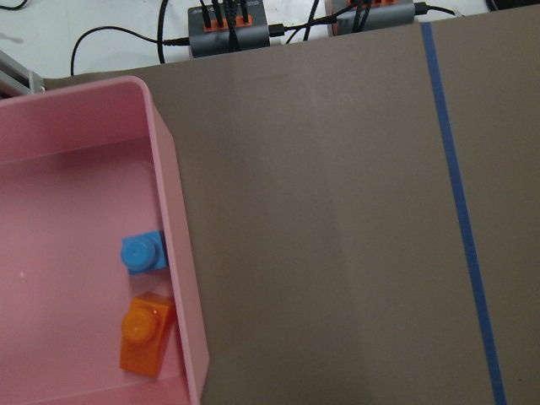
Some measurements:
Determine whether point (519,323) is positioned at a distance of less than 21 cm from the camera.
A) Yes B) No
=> B) No
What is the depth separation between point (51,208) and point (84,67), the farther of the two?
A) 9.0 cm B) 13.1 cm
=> B) 13.1 cm
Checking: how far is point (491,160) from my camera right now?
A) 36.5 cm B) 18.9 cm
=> A) 36.5 cm
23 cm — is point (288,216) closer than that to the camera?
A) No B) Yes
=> A) No
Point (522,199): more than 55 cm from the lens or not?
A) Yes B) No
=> B) No
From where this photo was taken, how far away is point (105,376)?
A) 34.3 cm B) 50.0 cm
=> A) 34.3 cm
